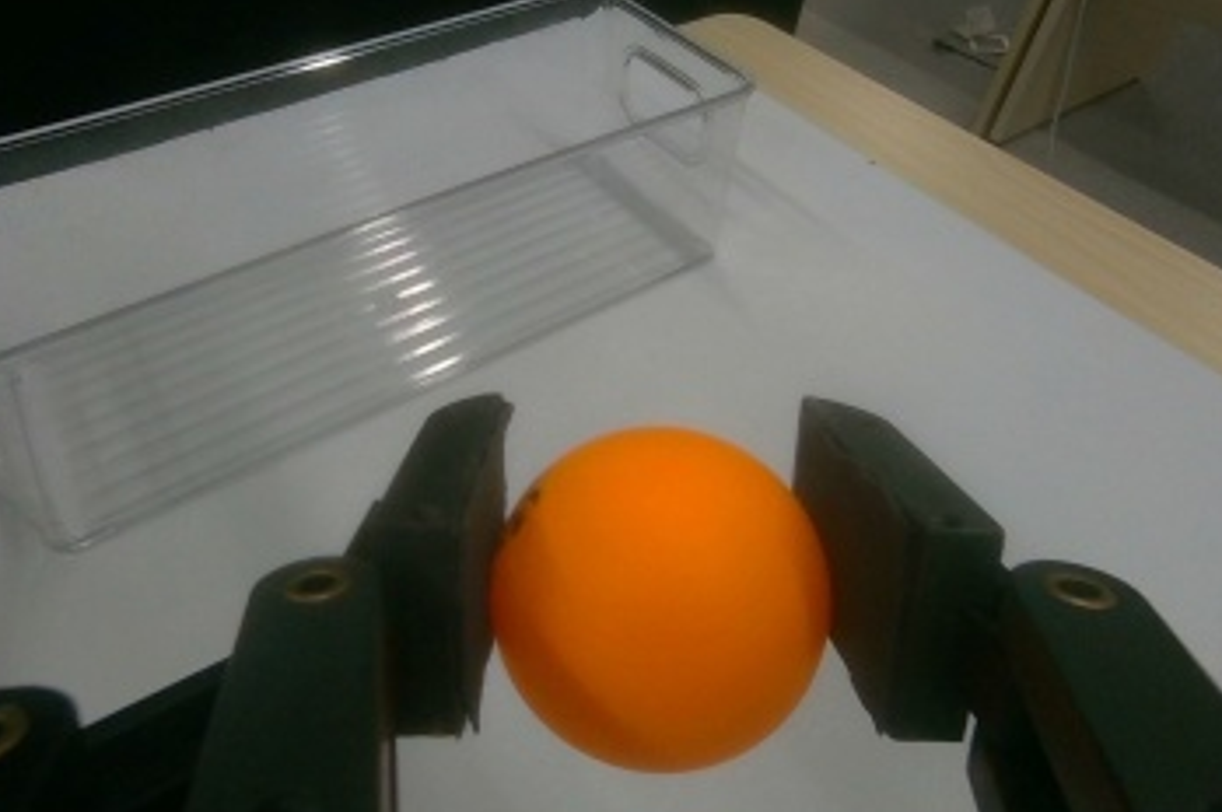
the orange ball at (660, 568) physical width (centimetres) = 3.7
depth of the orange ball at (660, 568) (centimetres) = 7.9
